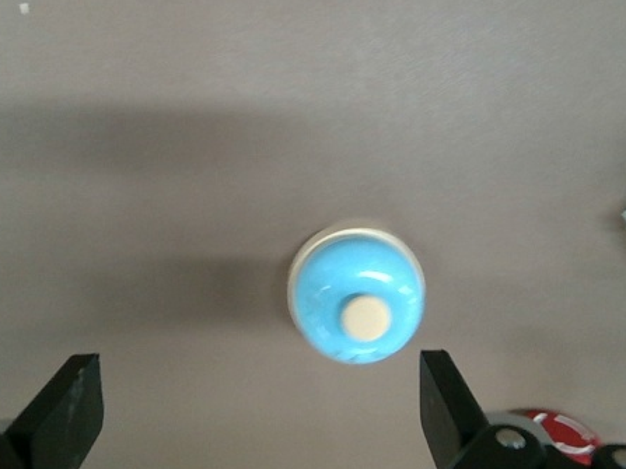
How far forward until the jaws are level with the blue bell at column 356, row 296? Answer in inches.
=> About 2.5 inches.
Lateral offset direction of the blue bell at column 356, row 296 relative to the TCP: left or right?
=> Right.
